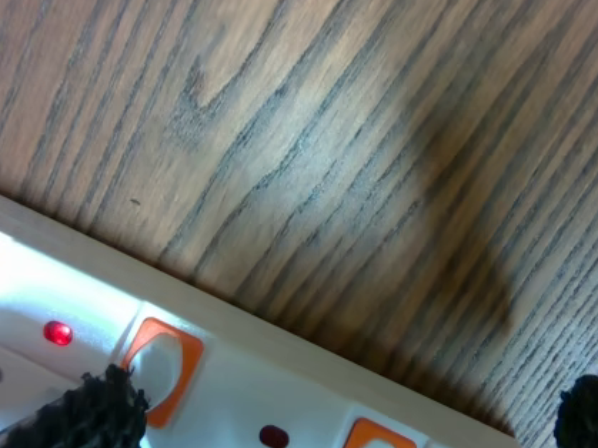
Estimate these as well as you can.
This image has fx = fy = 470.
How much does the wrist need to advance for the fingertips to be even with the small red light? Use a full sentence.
Along the gripper's pointing direction, the small red light lies ahead of the fingertips by 13 mm.
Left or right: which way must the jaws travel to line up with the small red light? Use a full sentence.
From the hand's current position, the small red light is to the left.
